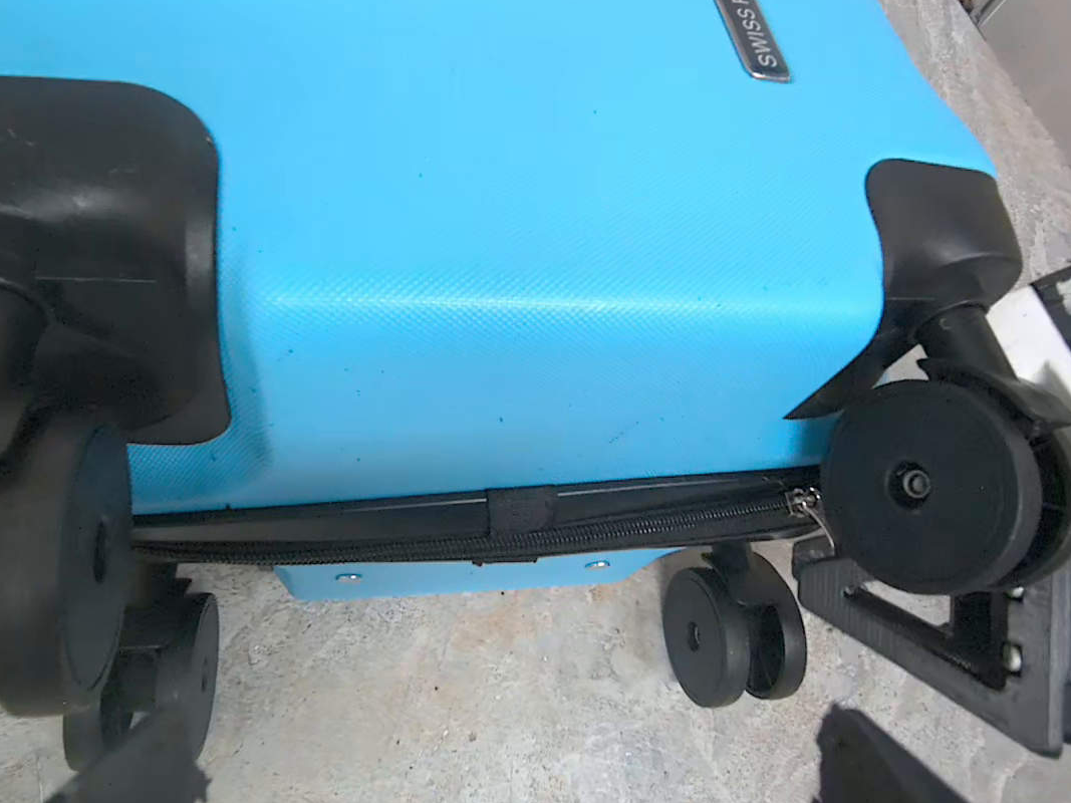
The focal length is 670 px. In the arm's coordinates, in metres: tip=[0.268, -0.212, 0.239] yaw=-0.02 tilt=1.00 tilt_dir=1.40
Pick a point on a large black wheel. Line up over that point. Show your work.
Large black wheel: pixel (58, 553)
Spot straight below the gripper: (382, 755)
Error right in the image: about -0.074 m
Error up in the image: about 0.030 m
Image right, in the arm's axes = (cos(yaw), sin(yaw)) = (cos(-0.02), sin(-0.02)) = (1.000, -0.020)
Image up, in the arm's axes = (-sin(yaw), cos(yaw)) = (0.020, 1.000)
Move = error right * image right + error up * image up = -0.074 * (1.000, -0.020) + 0.030 * (0.020, 1.000) = (-0.073, 0.031) m
New position = tip + move = (0.268, -0.212) + (-0.073, 0.031) = (0.195, -0.181) m
Distance to move = sqrt((-0.073)^2 + 0.031^2) = 0.079 m
Lined up before moving (within 0.02 m)? 0.079 >= 0.02, so no
